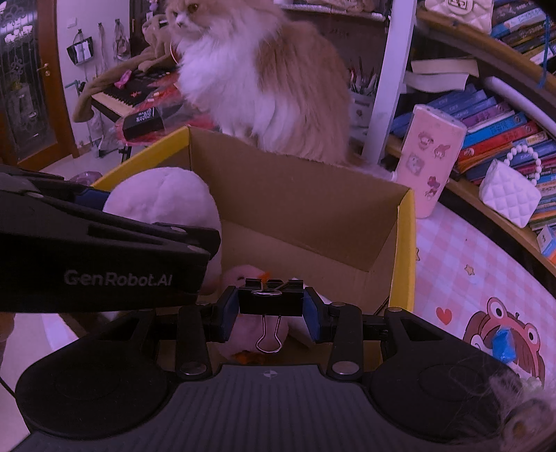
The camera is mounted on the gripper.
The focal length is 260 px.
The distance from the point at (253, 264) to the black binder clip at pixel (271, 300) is 16.2 cm.
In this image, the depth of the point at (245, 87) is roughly 33.9 cm.
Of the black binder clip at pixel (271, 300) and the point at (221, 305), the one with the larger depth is the black binder clip at pixel (271, 300).
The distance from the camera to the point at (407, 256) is 14.8 cm.
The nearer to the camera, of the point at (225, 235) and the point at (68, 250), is the point at (68, 250).
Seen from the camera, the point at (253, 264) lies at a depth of 28.3 cm.
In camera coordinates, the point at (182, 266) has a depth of 8.0 cm.
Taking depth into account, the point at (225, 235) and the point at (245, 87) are 21.9 cm apart.
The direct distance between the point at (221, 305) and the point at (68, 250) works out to 6.6 cm.
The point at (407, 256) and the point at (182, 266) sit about 13.5 cm from each other.
